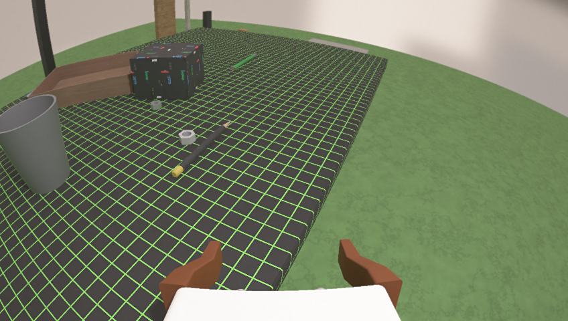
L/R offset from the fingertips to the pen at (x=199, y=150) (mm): 93 to the left
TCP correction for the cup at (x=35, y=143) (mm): 247 to the left / 61 up
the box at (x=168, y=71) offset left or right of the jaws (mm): 177 to the left
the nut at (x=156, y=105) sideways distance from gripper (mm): 192 to the left
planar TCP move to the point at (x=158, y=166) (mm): 139 to the left / 15 up
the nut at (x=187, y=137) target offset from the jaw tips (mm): 114 to the left / 41 up / 187 forward
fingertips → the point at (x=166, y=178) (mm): 177
